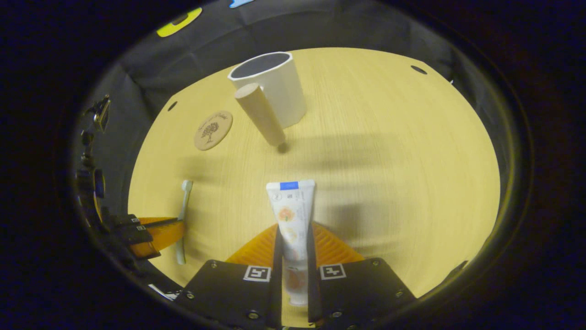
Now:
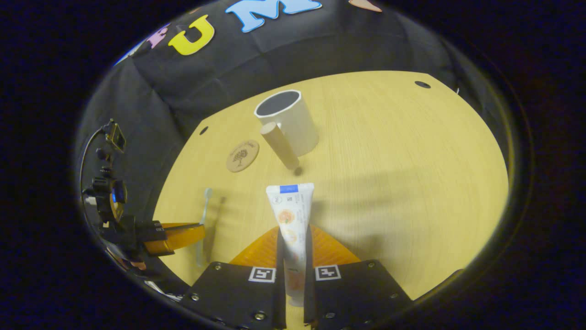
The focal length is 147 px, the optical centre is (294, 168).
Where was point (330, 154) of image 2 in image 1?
[321, 127]
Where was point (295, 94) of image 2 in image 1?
[285, 56]
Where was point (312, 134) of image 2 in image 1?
[301, 103]
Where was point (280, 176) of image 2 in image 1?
[259, 153]
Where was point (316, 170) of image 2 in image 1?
[304, 147]
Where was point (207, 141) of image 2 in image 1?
[176, 117]
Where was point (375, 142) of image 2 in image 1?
[374, 118]
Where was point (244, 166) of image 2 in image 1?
[215, 142]
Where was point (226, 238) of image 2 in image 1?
[202, 232]
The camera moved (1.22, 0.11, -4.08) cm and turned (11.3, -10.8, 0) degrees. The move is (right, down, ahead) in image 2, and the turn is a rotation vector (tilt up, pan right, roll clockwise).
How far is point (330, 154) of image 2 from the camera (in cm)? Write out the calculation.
Same point in image 1: (321, 127)
Lens distortion: too large to triangulate
Depth by eye: about 20.6 cm
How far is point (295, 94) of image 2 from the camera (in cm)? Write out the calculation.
Same point in image 1: (285, 56)
Lens distortion: too large to triangulate
Depth by eye: about 17.9 cm
